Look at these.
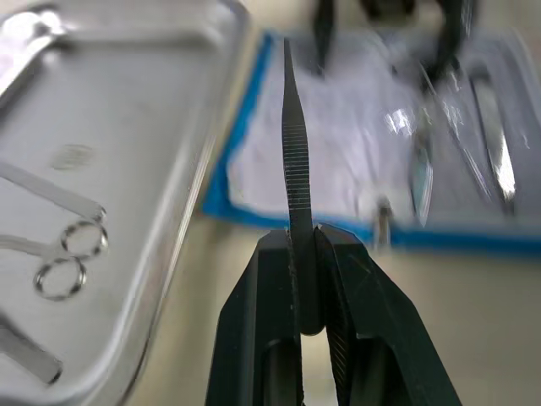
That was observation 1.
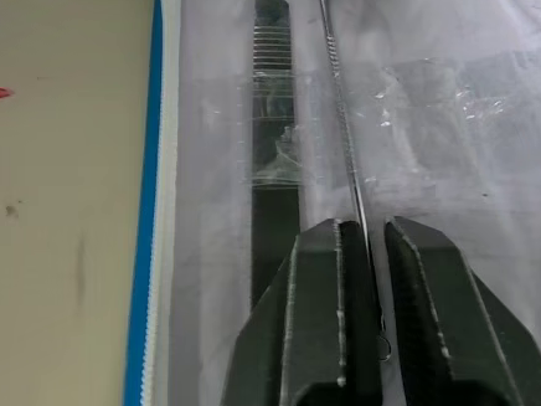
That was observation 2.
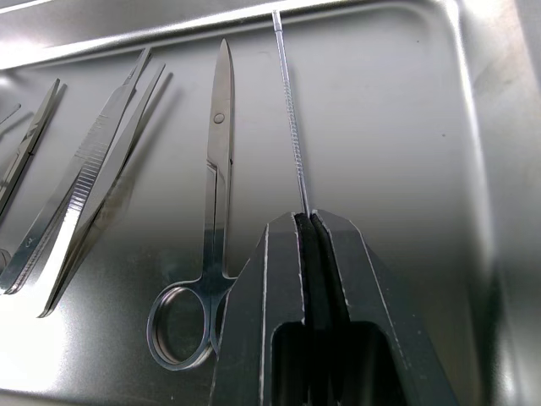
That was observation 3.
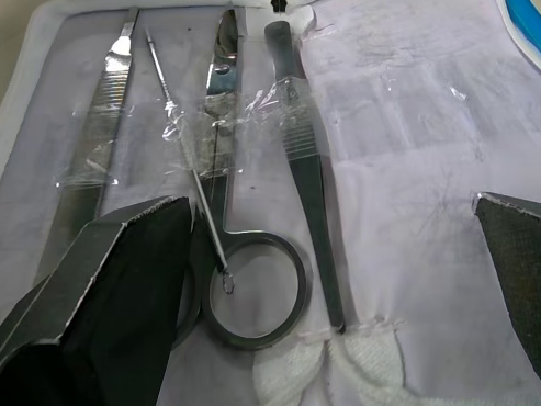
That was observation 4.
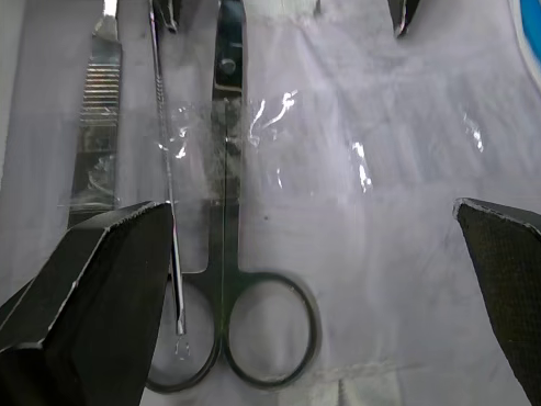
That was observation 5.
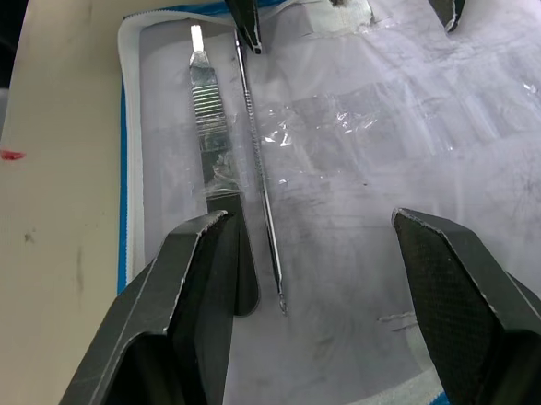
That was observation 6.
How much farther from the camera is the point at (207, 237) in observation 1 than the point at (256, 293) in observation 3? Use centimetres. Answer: 11.3
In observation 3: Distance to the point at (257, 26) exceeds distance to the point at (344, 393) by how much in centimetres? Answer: 9.0
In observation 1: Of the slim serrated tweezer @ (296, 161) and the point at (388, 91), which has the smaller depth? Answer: slim serrated tweezer @ (296, 161)
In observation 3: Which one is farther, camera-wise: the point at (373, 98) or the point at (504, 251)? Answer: point at (373, 98)
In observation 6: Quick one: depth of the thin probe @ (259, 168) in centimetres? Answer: 11.6
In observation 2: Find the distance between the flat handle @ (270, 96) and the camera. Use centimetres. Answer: 11.8
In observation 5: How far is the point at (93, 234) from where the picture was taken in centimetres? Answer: 6.9
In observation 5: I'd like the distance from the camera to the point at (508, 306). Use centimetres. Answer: 8.0
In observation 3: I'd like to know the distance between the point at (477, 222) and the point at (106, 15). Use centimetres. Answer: 19.3
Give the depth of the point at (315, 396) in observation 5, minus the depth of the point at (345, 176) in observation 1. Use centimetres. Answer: -7.4
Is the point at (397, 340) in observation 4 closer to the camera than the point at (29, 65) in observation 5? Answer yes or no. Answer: yes
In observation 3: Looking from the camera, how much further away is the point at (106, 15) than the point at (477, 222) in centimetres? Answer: 7.2
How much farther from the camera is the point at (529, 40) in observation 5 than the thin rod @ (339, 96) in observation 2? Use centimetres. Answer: 2.7
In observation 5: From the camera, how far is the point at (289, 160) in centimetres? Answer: 12.7
